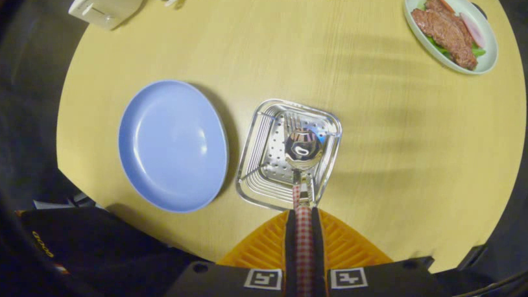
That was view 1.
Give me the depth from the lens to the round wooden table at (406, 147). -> ~0.243 m
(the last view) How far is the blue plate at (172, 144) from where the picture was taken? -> ~0.314 m
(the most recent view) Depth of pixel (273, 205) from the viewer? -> ~0.291 m
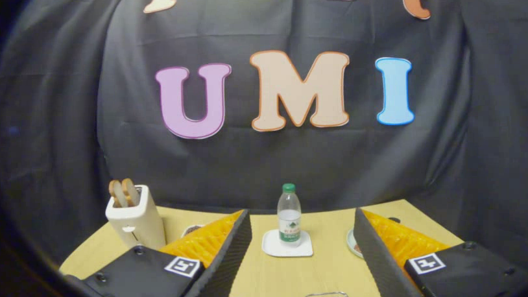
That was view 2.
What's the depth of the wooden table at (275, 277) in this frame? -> ~0.426 m
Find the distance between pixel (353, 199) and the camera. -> ~0.756 m
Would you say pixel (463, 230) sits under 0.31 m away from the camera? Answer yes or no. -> no
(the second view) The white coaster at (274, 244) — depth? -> ~0.553 m
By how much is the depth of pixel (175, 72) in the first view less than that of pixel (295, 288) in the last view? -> 0.073 m
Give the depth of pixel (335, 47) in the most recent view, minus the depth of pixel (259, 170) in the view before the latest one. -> 0.358 m
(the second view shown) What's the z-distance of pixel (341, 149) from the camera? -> ~0.726 m
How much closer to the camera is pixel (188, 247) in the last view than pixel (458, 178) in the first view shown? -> 0.127 m
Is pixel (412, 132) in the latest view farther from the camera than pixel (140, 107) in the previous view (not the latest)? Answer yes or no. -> yes
